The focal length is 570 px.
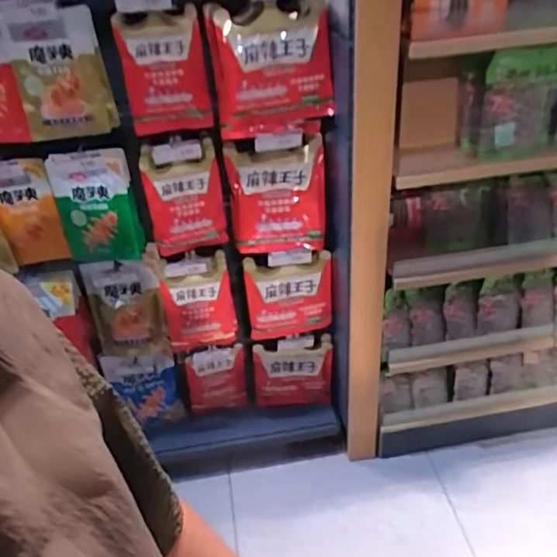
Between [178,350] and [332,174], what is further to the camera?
[178,350]

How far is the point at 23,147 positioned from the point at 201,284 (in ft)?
1.791

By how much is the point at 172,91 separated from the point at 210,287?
52.0 cm

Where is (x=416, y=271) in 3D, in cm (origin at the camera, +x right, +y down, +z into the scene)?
(34.4, -1.6, 141.7)

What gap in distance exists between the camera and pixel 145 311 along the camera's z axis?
157.2cm

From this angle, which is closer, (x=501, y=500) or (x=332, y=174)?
(x=332, y=174)

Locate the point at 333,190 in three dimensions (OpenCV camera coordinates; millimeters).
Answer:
(140, -226, 1456)

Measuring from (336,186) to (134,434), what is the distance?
115.6cm

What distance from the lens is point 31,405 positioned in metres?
0.262

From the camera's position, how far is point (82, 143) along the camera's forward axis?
1352 millimetres

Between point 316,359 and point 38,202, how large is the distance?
896 mm

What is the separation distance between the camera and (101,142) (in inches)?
54.66

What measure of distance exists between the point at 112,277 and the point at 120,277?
0.063ft

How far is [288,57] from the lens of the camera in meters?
1.352

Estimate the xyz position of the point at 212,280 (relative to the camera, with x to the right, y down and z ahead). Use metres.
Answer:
(-0.179, 0.005, 1.546)

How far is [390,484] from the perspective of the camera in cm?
170.0

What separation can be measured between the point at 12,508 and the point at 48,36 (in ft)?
3.975

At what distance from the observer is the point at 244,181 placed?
1509mm

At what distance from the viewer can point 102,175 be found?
4.409ft

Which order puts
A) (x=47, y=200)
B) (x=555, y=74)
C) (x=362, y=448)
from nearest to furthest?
(x=555, y=74) < (x=47, y=200) < (x=362, y=448)

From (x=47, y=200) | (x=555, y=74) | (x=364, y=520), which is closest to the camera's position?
(x=555, y=74)

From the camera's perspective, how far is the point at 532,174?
1.430m
